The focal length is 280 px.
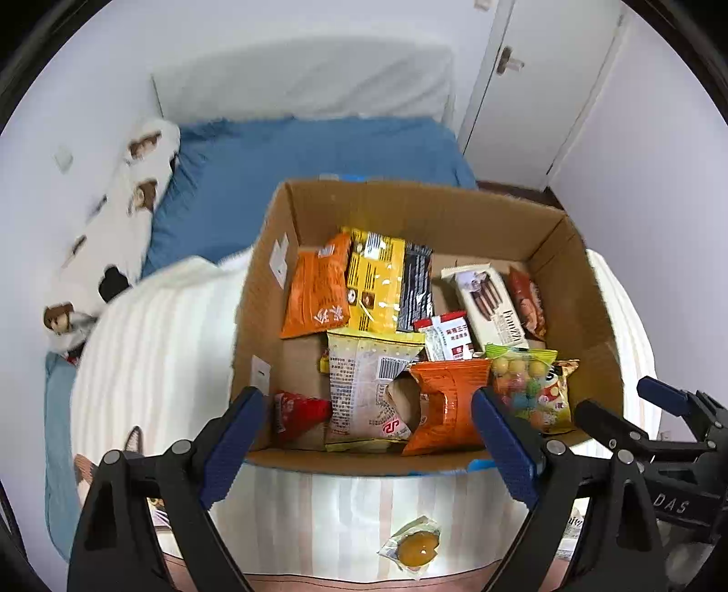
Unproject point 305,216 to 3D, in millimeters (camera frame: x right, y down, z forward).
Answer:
(-67, -105, 295)

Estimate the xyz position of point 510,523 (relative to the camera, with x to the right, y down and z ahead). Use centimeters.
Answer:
(16.4, 24.2, 21.3)

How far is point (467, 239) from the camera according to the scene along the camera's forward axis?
326 millimetres

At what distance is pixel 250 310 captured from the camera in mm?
212

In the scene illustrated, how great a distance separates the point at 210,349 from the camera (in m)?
0.28

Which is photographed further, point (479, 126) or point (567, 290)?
point (479, 126)

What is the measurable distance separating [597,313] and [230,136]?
1.47 m

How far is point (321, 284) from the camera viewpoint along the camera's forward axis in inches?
11.03

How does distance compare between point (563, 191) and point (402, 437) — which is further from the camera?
point (563, 191)

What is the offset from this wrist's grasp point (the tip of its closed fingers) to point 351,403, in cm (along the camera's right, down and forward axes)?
(-1.2, 4.4, 9.6)

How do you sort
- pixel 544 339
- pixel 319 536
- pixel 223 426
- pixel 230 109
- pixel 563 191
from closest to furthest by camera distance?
pixel 223 426
pixel 319 536
pixel 544 339
pixel 230 109
pixel 563 191

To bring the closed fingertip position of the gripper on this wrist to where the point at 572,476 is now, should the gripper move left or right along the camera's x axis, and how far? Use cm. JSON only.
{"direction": "right", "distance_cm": 5.8}

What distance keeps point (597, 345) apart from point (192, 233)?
40.45 inches

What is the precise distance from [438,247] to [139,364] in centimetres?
41.1

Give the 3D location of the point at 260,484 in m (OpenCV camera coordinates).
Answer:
(-0.108, 0.178, 0.230)

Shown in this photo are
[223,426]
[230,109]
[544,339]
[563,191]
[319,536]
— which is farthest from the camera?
[563,191]

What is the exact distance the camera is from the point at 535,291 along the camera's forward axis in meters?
0.32

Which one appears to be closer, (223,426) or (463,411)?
(223,426)

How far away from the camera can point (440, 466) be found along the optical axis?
161 millimetres

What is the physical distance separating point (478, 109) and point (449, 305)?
1.55 meters

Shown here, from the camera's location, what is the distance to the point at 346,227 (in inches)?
12.26

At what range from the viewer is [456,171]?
3.400 ft

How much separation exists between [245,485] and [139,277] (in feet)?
2.61

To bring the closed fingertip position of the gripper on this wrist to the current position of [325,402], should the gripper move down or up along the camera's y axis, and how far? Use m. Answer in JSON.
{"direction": "down", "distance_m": 0.050}

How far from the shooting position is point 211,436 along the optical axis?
7.2 centimetres

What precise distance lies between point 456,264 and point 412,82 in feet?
4.15

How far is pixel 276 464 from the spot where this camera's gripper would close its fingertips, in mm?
94
